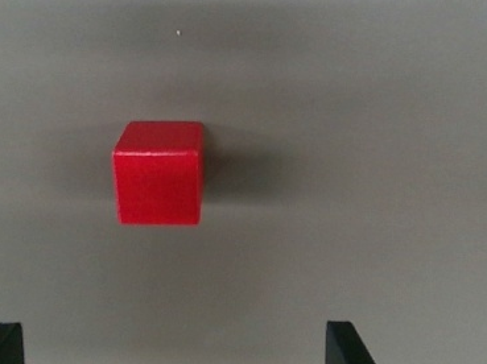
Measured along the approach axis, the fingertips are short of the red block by 129 millimeters.
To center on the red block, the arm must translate left.
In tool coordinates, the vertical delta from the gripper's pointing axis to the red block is 43 millimeters up.
